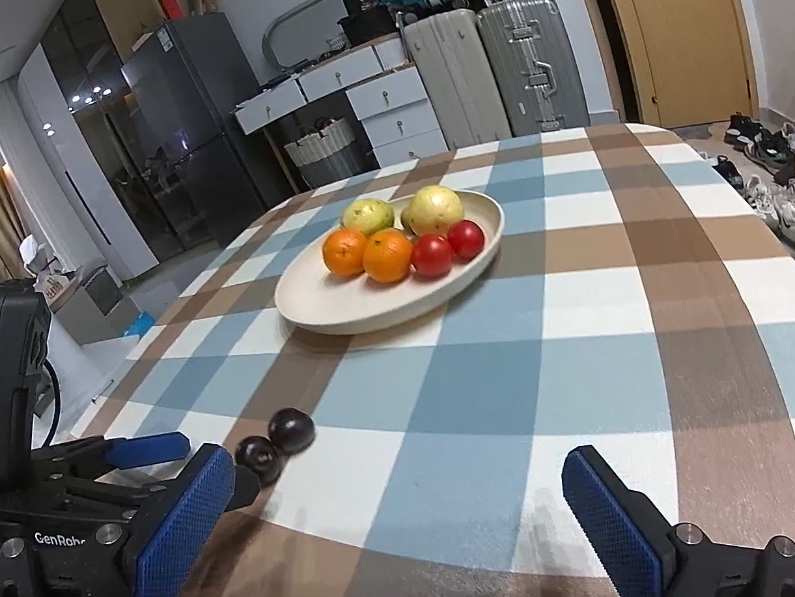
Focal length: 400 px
Query: Is the orange at (x=388, y=250) more than 3 in in width? Answer yes or no.
Result: no
Query: Which is the more distant of the white plate and the tomato at (x=432, y=253)? Tell me briefly.
Result: The white plate, I'd say.
Query: i wonder if the tomato at (x=432, y=253) is wider than 2 in
Answer yes or no.
Result: no
Query: How far away from the viewer does the orange at (x=388, y=250) sit? Round it. Tell me briefly.
Result: Somewhere near 12 in.
